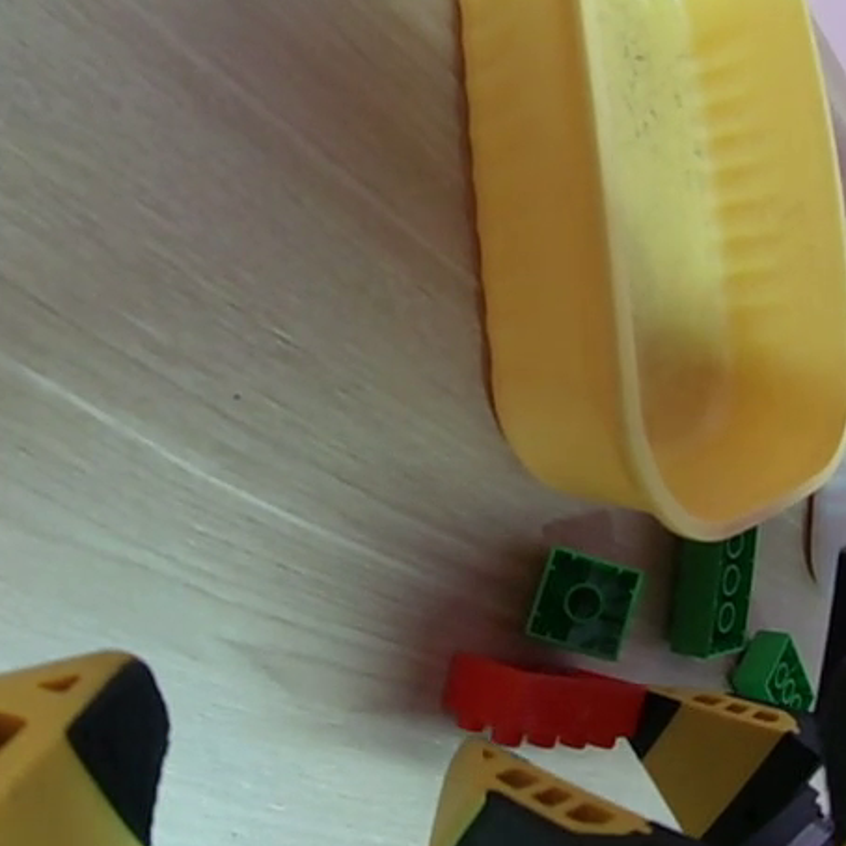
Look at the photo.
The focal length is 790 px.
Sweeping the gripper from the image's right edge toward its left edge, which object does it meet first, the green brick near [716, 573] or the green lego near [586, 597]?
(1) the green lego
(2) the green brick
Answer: (2) the green brick
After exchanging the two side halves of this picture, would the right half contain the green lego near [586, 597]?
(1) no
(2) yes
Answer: (1) no
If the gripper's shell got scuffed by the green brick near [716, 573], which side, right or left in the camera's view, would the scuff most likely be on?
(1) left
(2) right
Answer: (2) right
